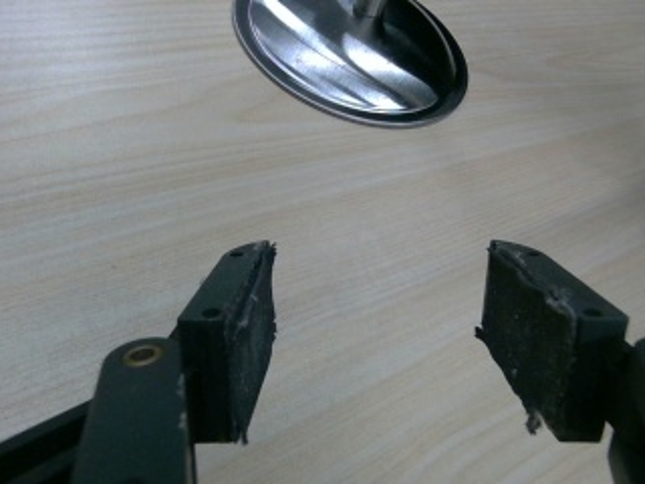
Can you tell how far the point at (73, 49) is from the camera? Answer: 20.3 centimeters.
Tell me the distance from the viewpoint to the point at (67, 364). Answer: 14.0 centimeters from the camera.
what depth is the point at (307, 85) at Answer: It's roughly 22.9 centimeters from the lens.
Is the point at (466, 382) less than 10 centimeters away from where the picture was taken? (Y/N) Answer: N
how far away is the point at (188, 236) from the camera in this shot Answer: The depth is 17.2 centimeters.
